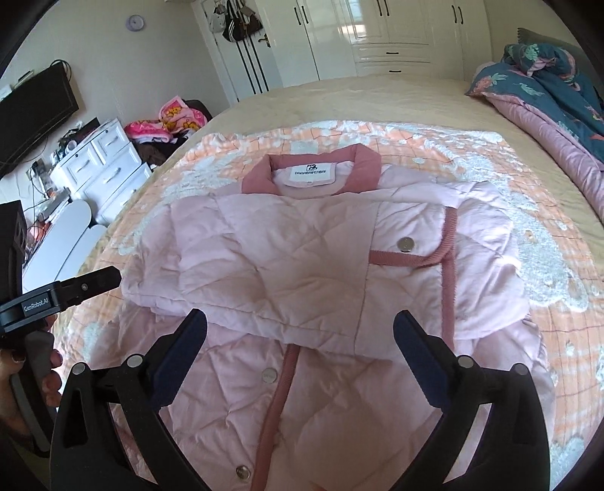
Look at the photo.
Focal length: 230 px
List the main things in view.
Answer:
Pink jacket, bed, patterned bedspread, black grippers, hand, white drawers, white cupboards, wall screen, teal and pink bedding
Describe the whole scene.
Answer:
A pale pink quilted jacket with darker pink trim lies on a bed, with its upper part resting over the lower part. Black gripper jaws reach in from the bottom, and a hand holds another black gripper device at the left. Behind the bed are white cupboards, a white chest of drawers and a dark screen on the wall.
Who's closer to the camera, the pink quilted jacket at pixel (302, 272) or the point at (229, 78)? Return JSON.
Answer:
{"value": "pink quilted jacket at pixel (302, 272)"}
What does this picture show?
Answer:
It shows a pink quilted jacket laid on a bed in a bedroom, with black gripper jaws in front of it.
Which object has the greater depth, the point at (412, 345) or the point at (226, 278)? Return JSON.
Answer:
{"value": "point at (226, 278)"}
